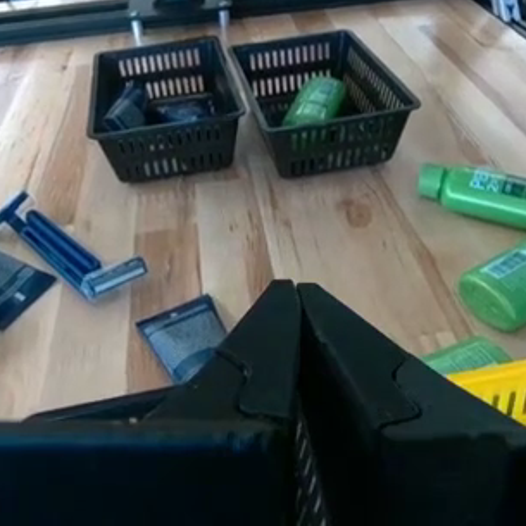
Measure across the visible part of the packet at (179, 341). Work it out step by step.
Real size ≈ 3.9 cm
Endpoints: (154, 354), (221, 321)
Apparent size = √((221 − 154)² + (354 − 321)²) = 75 px
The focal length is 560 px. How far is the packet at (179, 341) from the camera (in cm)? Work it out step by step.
Distance = focal length × real size ÷ apparent size = 560 × 3.9 ÷ 75 = 29.1 cm
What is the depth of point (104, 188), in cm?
43.0
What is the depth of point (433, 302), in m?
0.316
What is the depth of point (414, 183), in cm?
40.5
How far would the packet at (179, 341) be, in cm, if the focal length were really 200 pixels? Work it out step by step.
Distance = focal length × real size ÷ apparent size = 200 × 3.9 ÷ 75 = 10.4 cm
